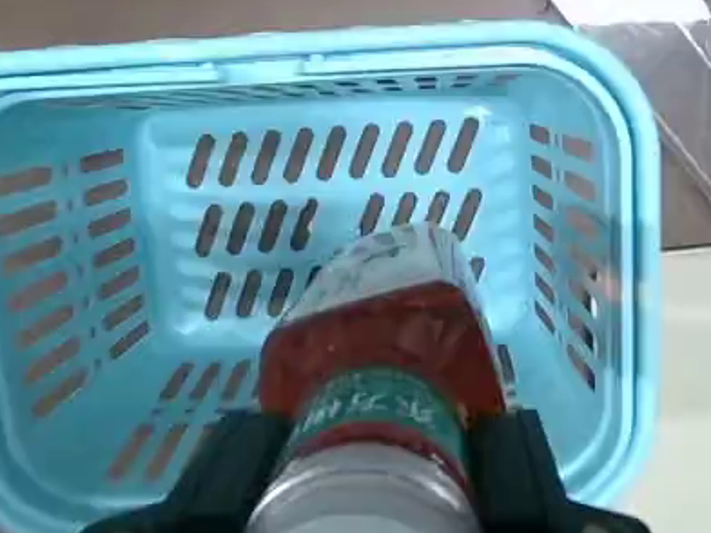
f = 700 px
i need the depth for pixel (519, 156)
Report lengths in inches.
17.6

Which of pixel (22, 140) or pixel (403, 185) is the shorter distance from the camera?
pixel (22, 140)

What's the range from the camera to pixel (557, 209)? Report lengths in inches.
14.9

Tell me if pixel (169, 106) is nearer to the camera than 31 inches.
yes

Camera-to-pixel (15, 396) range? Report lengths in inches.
14.2

